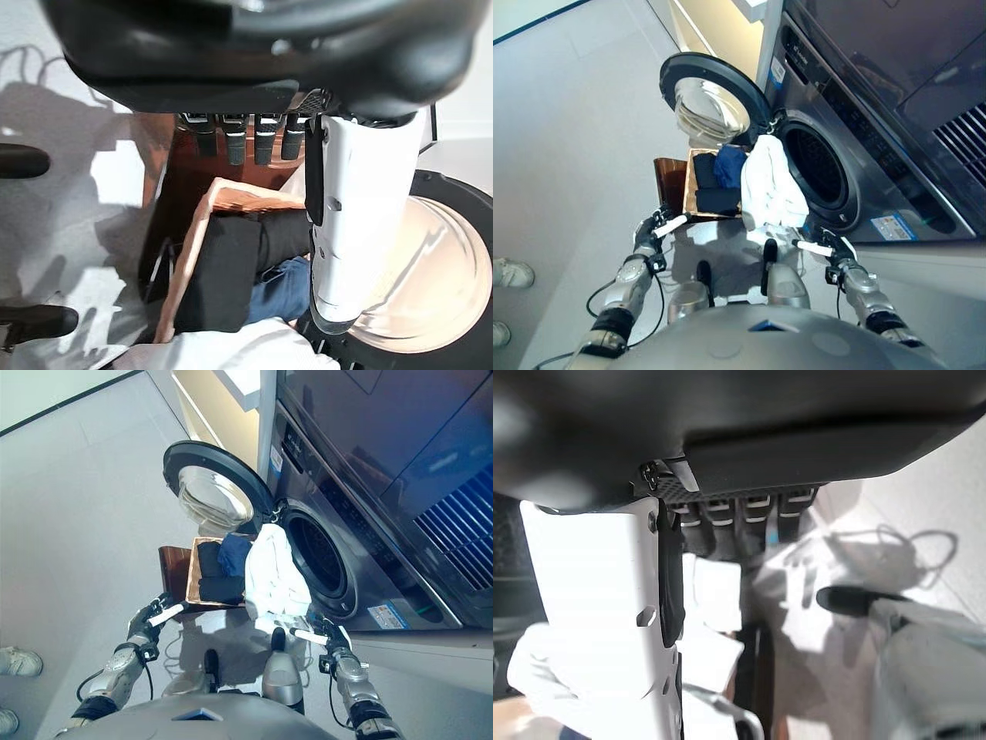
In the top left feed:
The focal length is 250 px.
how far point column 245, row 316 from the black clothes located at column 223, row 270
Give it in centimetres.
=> About 7.6 centimetres
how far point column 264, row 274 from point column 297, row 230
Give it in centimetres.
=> About 7.7 centimetres
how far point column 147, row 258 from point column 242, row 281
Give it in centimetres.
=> About 38.7 centimetres
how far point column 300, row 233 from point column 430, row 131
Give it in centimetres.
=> About 166.3 centimetres
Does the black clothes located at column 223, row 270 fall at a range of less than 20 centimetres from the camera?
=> No
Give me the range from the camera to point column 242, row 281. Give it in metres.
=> About 0.323 metres
